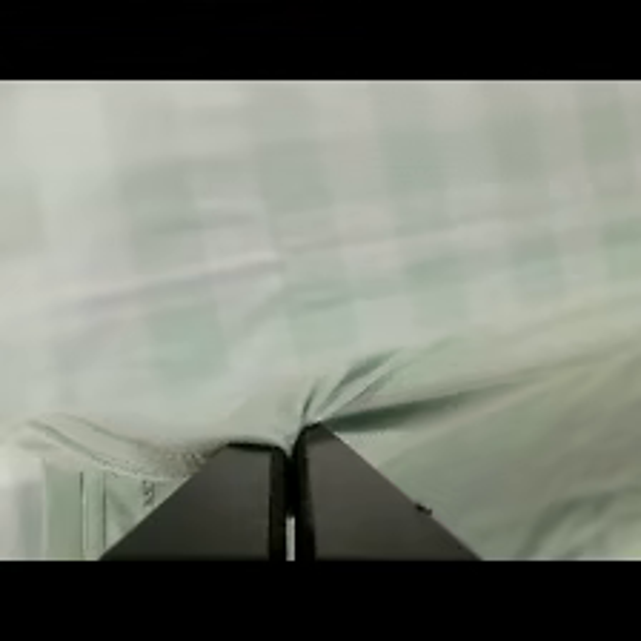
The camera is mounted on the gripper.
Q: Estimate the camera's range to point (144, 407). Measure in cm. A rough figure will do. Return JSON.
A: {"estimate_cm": 35}
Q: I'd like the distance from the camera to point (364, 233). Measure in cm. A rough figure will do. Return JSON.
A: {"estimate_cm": 40}
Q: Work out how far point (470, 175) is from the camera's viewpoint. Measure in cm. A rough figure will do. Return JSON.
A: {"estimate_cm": 43}
